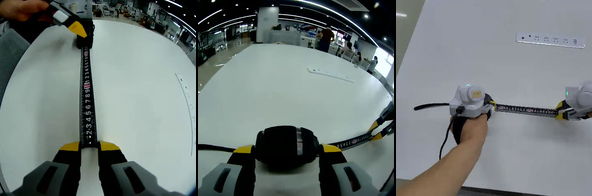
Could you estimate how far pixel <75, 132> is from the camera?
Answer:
5.2 inches
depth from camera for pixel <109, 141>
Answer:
5.1 inches
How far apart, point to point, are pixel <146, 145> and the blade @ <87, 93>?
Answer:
5.7 inches
